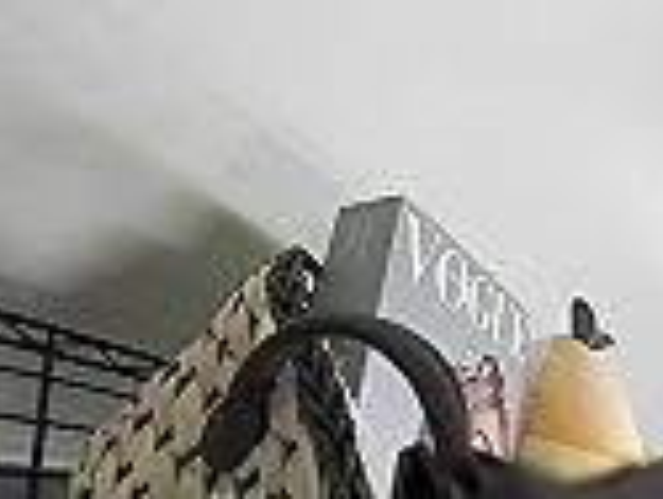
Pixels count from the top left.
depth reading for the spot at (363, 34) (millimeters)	329
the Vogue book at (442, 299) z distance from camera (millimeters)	265
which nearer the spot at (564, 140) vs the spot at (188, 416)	spot at (188, 416)
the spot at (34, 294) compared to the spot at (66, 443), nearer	spot at (34, 294)
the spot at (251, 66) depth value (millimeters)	317
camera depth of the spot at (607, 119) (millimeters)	441
